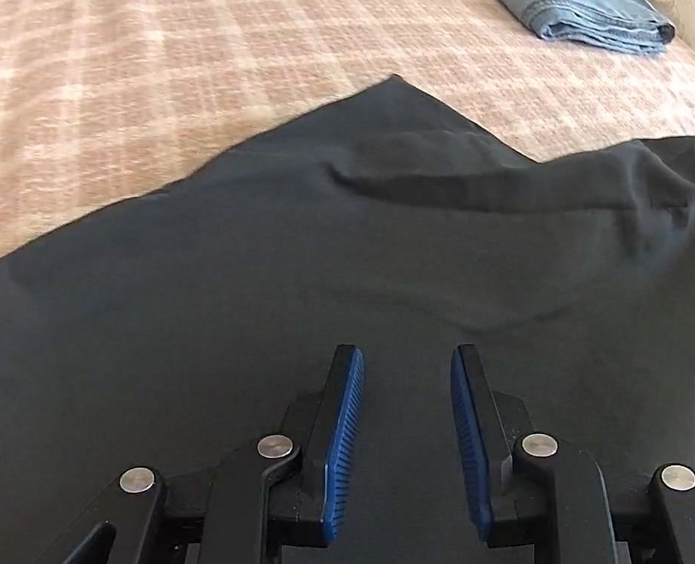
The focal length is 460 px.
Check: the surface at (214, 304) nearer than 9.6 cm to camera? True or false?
False.
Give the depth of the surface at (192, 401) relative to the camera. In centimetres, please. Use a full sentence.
In camera coordinates, the surface at (192, 401) has a depth of 11.2 cm.
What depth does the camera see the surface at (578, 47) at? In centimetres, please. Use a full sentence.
The distance between the lens and the surface at (578, 47) is 32.6 cm.
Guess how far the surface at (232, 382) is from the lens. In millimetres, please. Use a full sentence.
From the viewpoint of this photo, the surface at (232, 382) is 116 mm away.
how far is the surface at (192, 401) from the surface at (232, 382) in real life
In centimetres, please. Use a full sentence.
A straight line from the surface at (232, 382) to the surface at (192, 401) would be 1.2 cm long.
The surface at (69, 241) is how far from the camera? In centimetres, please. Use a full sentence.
From the viewpoint of this photo, the surface at (69, 241) is 12.7 cm away.
